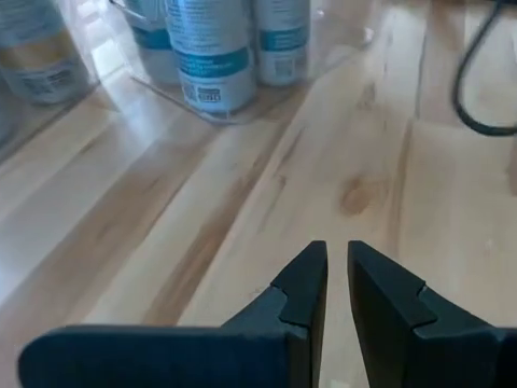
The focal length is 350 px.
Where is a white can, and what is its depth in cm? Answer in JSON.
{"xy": [207, 22], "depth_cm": 22.0}
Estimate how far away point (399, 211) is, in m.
0.219
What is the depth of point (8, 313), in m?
0.167
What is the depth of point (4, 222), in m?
0.202
